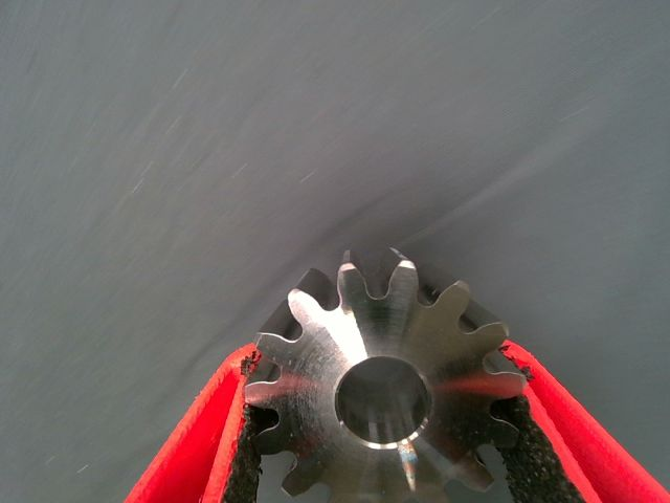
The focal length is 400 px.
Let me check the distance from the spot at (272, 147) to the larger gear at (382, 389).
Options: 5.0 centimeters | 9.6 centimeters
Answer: 9.6 centimeters
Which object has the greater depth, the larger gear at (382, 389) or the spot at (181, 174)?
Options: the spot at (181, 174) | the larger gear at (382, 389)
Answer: the spot at (181, 174)
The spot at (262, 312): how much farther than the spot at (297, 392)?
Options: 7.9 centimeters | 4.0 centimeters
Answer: 7.9 centimeters
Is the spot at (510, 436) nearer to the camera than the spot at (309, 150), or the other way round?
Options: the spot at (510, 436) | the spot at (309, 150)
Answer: the spot at (510, 436)
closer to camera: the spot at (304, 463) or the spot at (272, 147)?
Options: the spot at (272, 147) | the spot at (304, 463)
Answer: the spot at (304, 463)
